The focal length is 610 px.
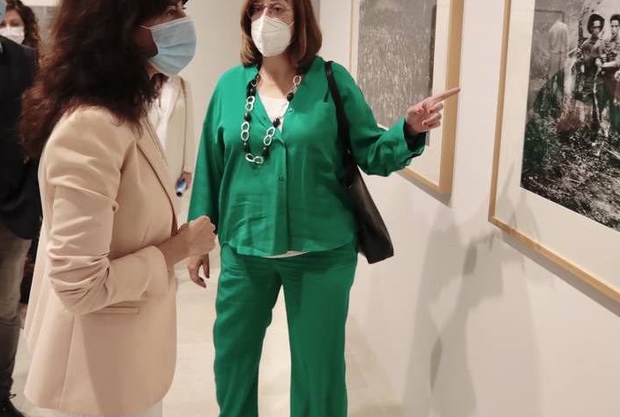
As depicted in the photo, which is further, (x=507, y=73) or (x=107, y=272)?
(x=507, y=73)

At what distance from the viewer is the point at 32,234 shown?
2.35 m

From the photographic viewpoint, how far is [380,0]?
2889 millimetres

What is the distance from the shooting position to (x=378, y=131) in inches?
83.6

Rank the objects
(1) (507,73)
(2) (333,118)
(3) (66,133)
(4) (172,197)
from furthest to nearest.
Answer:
(2) (333,118), (1) (507,73), (4) (172,197), (3) (66,133)

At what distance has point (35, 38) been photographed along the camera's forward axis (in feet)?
11.3

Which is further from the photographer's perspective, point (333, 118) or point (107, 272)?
point (333, 118)

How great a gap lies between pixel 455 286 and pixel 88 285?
143 centimetres

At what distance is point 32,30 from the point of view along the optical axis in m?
3.44

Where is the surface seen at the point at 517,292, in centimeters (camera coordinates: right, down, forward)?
(62, 25, 184)

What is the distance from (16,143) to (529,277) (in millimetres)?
1808

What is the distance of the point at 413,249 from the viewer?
8.99 feet

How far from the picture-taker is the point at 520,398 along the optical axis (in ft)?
6.05

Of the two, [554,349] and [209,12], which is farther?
[209,12]

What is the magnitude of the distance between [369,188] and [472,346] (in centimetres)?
138

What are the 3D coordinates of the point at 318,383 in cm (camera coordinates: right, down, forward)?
(3, 61, 222)

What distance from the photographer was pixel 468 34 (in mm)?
2056

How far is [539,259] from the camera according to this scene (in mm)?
1709

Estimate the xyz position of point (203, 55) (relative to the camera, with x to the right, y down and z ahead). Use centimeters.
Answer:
(-110, -159, 624)

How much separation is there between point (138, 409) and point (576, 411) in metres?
1.07

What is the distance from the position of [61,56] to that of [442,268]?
1.62 meters

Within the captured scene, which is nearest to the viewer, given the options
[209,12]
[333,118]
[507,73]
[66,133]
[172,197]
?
[66,133]

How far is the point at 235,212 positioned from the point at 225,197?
0.29ft
